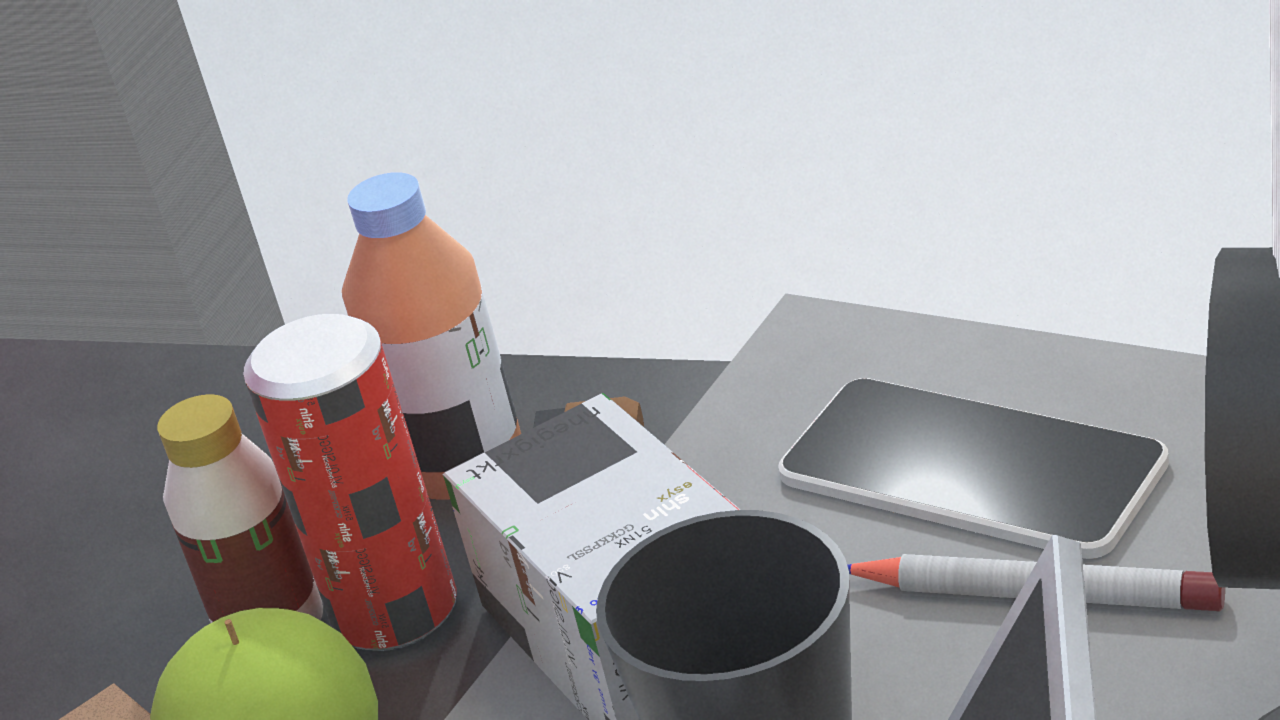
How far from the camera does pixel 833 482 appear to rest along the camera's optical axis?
0.952 m

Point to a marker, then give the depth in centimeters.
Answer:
(1015, 574), 87.7 centimeters

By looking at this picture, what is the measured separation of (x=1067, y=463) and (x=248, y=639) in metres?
0.333

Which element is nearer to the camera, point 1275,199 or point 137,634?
point 1275,199

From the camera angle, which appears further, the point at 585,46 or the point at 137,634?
the point at 585,46

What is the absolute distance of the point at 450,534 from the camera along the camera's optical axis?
0.987 metres

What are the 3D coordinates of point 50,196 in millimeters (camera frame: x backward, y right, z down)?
(-2048, -520, -144)

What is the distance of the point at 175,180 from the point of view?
2040mm

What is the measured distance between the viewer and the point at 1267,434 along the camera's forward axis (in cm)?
60.4

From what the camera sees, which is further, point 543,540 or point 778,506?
point 778,506

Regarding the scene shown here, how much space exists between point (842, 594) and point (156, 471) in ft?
1.414

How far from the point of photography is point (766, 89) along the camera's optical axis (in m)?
3.075

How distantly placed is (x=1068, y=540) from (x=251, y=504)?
401 millimetres

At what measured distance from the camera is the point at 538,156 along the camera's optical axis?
3042mm

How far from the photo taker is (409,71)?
3.319m

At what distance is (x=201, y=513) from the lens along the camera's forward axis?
90.3 cm

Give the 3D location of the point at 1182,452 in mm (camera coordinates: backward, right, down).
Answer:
(-938, 219, 37)

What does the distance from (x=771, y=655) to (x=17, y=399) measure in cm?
48.7

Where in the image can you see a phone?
[976,465]
